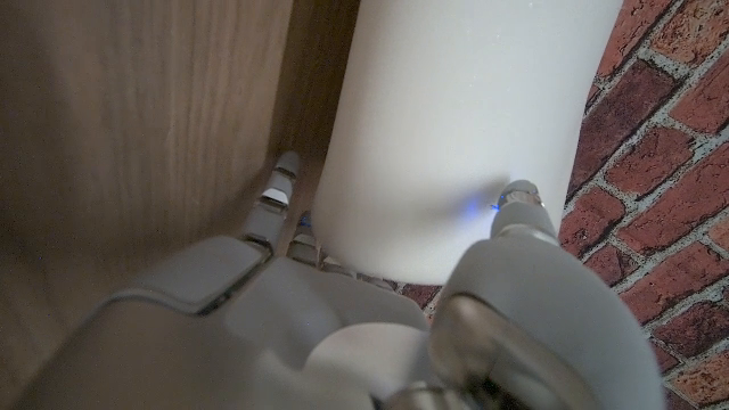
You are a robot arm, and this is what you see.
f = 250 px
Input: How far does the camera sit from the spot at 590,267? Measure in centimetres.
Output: I'd say 41.1 cm.
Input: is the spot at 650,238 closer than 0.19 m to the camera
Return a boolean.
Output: False
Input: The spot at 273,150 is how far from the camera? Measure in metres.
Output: Somewhere near 0.176 m.
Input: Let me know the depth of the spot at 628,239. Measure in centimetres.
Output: Roughly 37.9 cm.
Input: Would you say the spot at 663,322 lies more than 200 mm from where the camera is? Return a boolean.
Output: True
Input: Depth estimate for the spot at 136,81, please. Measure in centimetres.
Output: Around 9.3 cm.
